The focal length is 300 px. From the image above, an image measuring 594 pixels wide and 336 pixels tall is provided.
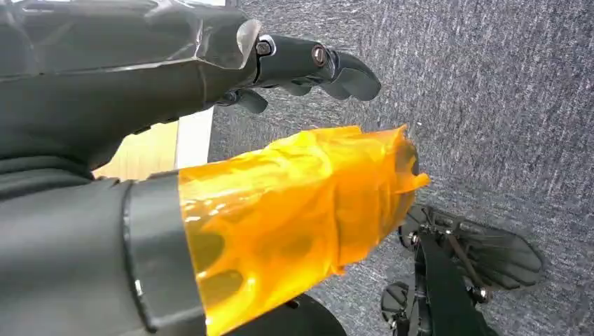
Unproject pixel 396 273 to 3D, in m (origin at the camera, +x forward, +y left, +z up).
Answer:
(0.432, -0.135, -0.150)

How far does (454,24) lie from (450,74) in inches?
2.35

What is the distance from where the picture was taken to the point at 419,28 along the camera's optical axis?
0.390 meters

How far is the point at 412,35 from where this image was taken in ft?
1.303

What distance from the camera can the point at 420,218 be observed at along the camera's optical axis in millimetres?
402

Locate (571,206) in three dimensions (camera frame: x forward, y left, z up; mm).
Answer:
(303, -276, -38)

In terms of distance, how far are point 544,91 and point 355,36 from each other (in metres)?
0.251

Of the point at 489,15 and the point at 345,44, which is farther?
the point at 345,44

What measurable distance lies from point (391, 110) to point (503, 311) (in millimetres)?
282

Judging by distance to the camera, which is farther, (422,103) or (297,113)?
(297,113)

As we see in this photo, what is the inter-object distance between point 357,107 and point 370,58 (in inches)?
2.85

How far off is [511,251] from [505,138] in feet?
0.418

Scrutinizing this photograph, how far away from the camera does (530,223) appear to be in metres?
0.326

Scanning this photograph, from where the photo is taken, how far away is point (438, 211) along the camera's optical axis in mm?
391

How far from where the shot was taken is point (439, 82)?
381mm

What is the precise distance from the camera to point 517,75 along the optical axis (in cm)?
32.8

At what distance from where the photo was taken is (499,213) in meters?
0.345

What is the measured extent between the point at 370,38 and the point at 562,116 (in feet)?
0.829

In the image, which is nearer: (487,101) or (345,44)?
(487,101)

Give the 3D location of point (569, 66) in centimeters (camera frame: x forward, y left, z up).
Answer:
(30.2, -27.2, 10.5)

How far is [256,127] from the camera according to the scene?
23.85 inches
